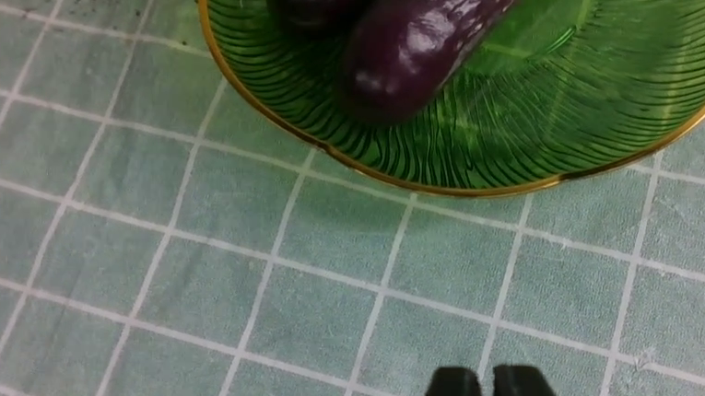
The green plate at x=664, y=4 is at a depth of 359 millimetres.
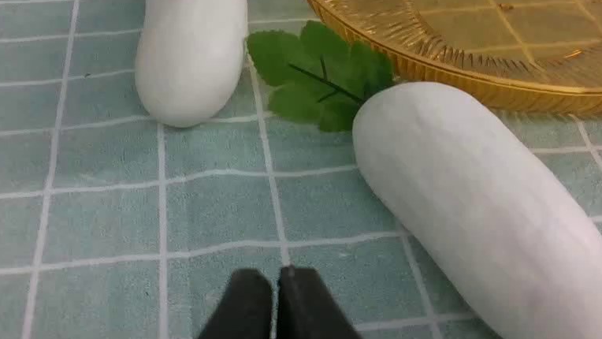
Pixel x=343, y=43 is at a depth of 326 millimetres.
